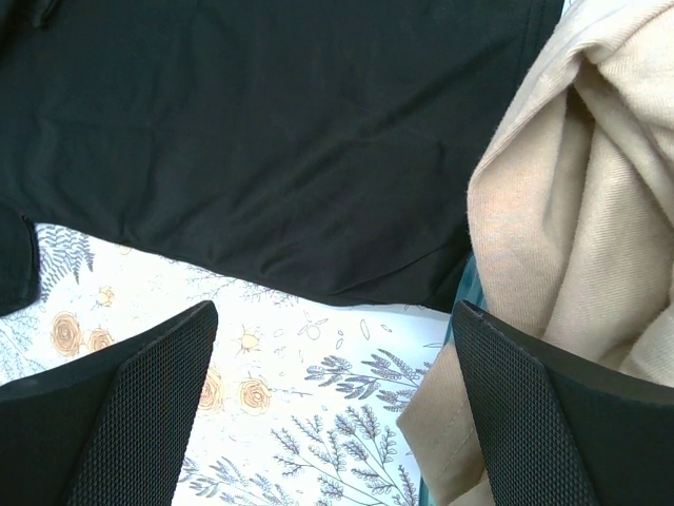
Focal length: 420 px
from the fingertips, is the black cloth at column 284, row 147 under 30 cm away
Yep.
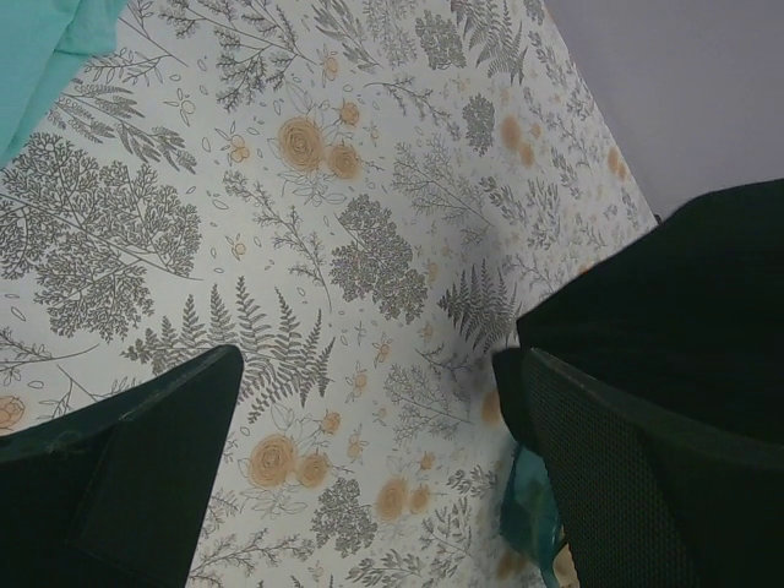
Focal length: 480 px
from the fingertips, is the cloth at column 50, row 37 under 35 cm away
Yep.
